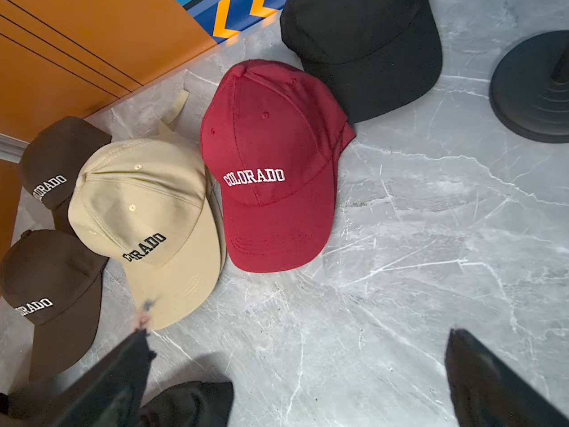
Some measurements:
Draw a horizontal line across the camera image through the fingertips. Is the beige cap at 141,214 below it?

Nope.

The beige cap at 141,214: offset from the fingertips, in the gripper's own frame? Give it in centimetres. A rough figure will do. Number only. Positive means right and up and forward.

[-21, -13, 27]

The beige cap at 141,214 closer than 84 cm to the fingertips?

Yep.

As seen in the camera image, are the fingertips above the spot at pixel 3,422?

Yep.

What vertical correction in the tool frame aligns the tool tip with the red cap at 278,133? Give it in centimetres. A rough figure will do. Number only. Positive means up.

-2

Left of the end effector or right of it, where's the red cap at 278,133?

left

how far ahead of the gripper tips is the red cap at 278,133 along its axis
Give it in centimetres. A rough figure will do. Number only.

26

